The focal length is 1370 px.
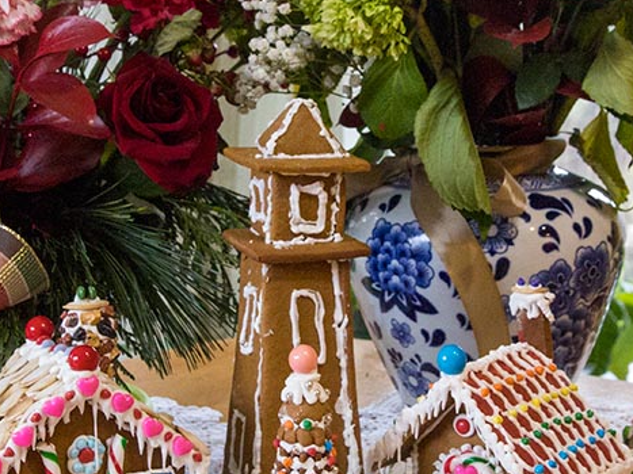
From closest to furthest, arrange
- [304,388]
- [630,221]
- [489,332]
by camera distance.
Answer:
[304,388]
[489,332]
[630,221]

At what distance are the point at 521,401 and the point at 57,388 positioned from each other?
30 cm

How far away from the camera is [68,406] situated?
841 millimetres

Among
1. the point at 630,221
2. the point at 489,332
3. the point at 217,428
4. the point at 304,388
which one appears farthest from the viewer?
the point at 630,221

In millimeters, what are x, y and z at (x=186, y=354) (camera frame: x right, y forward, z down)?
(-101, 1064, 91)

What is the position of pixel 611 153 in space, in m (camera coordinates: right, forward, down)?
(0.24, 1.16, -0.07)

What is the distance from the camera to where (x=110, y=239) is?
40.5 inches

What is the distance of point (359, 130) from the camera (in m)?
1.15

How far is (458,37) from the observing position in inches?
41.9

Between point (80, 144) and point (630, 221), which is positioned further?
point (630, 221)

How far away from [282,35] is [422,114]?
0.45 feet

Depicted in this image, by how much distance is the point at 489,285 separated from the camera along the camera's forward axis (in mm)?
1035

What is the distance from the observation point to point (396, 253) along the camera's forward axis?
1061mm

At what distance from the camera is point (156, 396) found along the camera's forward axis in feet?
4.39

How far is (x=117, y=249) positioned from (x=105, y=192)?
4cm

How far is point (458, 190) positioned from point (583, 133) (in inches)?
8.0

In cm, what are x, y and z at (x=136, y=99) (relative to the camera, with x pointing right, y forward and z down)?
(-13, 97, -10)

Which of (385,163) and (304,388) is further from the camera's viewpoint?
(385,163)

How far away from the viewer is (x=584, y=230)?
3.53 feet

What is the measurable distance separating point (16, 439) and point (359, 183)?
15.0 inches

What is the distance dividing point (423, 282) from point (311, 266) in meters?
0.14

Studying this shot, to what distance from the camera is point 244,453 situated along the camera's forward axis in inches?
37.6

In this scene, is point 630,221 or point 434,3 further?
point 630,221
